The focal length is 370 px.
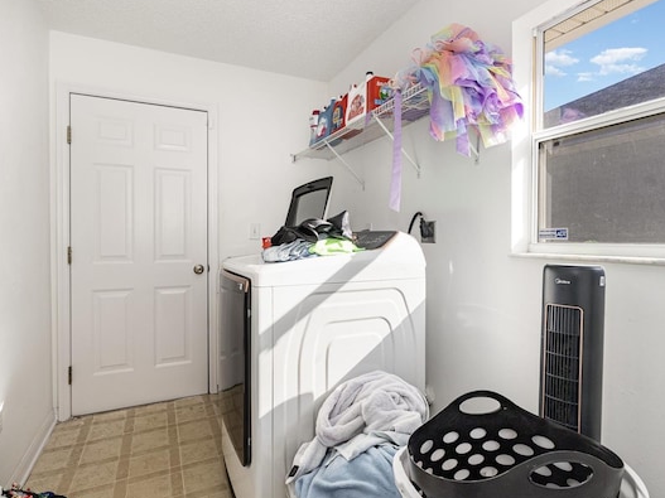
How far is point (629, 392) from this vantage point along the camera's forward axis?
1094 mm

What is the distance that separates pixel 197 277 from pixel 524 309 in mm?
2131

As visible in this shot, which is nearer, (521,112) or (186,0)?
(521,112)

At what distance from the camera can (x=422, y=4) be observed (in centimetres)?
196

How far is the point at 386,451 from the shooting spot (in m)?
1.07

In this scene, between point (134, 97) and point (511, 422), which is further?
point (134, 97)

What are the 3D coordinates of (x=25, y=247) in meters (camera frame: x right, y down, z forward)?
(-1.54, -0.01, 1.86)

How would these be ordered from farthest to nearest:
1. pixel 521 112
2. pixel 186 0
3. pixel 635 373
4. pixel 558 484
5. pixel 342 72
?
pixel 342 72, pixel 186 0, pixel 521 112, pixel 635 373, pixel 558 484

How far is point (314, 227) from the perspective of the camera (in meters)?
1.42

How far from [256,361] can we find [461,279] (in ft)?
3.28

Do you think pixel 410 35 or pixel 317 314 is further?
pixel 410 35

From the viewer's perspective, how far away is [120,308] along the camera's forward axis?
248 centimetres

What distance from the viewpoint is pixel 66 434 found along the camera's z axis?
216 cm

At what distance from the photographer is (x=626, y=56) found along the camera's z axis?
119cm

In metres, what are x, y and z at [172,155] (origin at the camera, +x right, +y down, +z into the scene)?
(-1.12, -0.66, 2.58)

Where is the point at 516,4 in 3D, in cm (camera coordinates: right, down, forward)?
(72, -96, 143)

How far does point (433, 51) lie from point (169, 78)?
6.47 feet

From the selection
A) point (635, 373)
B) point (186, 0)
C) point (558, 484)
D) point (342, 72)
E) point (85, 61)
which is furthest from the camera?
point (342, 72)

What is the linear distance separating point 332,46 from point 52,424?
9.74 ft

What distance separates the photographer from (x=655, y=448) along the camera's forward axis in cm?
103

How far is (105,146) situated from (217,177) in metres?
0.72

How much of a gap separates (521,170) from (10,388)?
2.40 m

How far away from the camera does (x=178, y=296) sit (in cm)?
262
